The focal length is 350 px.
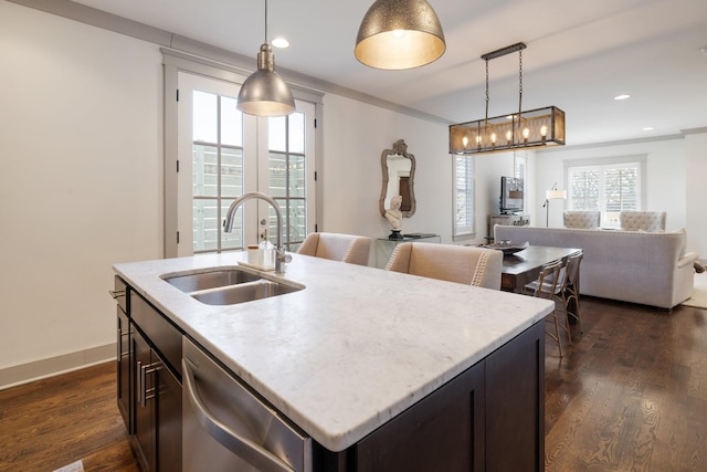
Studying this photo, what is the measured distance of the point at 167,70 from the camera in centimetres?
298

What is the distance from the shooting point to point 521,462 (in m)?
1.03

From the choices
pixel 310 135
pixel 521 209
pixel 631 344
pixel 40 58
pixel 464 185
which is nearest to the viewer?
pixel 40 58

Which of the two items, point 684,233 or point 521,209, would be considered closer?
point 684,233

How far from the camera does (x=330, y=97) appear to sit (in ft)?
13.8

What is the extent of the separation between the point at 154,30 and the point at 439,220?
14.9 feet

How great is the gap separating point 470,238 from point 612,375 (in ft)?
14.2

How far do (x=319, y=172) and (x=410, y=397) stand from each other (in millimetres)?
3634

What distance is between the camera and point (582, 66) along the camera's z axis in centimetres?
374

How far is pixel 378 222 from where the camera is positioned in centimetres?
489

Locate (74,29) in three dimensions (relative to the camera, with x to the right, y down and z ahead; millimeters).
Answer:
(-2026, -1501, 2568)

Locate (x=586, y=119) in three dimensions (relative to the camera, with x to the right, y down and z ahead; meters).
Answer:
(4.00, -2.00, 6.08)

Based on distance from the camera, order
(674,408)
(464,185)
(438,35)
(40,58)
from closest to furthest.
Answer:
1. (438,35)
2. (674,408)
3. (40,58)
4. (464,185)

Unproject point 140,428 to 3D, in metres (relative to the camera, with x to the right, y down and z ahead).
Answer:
(-0.86, 0.77, 1.42)

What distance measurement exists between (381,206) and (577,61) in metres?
2.66

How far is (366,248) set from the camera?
2.34m

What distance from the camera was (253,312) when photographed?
3.48 feet

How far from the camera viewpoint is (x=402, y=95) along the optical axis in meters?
4.68

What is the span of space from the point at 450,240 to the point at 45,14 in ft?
18.2

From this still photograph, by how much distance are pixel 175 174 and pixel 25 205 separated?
3.25ft

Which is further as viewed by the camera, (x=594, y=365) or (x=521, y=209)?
(x=521, y=209)

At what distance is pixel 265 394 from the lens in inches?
24.9

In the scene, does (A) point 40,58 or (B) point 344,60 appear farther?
(B) point 344,60
